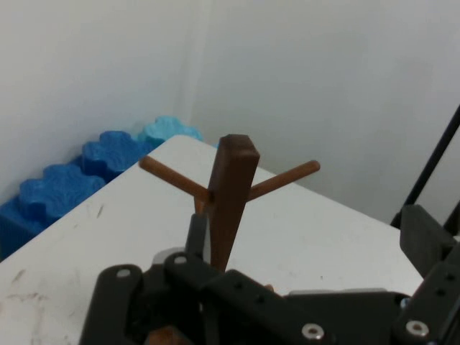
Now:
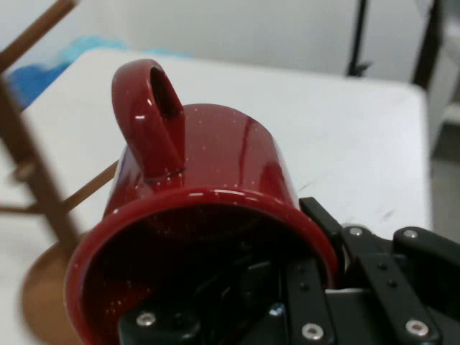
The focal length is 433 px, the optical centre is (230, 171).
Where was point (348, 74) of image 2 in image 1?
[392, 223]
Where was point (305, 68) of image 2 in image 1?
[338, 196]
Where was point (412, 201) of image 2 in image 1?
out of view
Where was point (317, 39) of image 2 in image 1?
[358, 176]
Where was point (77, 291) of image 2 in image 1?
out of view
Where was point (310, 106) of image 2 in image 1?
[371, 251]
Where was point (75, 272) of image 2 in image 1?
out of view
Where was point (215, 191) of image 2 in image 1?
out of view
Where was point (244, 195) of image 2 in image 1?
out of view
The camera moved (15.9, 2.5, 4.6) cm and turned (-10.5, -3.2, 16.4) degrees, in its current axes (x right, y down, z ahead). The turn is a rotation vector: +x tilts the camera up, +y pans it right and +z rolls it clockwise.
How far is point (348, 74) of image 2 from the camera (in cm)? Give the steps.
Match in image 1: (392, 223)
Lens distortion: small
Corrected for the turn = (392, 223) rotated by (10.5, 3.2, -16.4) degrees = (418, 92)
Disparity in x = 418 − 348 = 70 px
Pixels from centre = 418 − 230 = 188 px
Depth = (focal length × move right − pixels from centre × move ahead) ÷ disparity = (433 × 15.9 − 188 × 4.6) ÷ 70 = (6884.7 − 864.8) ÷ 70 = 6019.9 ÷ 70 = 86.0 cm
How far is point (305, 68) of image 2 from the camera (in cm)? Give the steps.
Match in image 1: (338, 196)
Lens distortion: small
Corrected for the turn = (338, 196) rotated by (10.5, 3.2, -16.4) degrees = (357, 81)
Disparity in x = 357 − 305 = 52 px
Pixels from centre = 357 − 230 = 127 px
Depth = (focal length × move right − pixels from centre × move ahead) ÷ disparity = (433 × 15.9 − 127 × 4.6) ÷ 52 = (6884.7 − 584.2) ÷ 52 = 6300.5 ÷ 52 = 121.2 cm
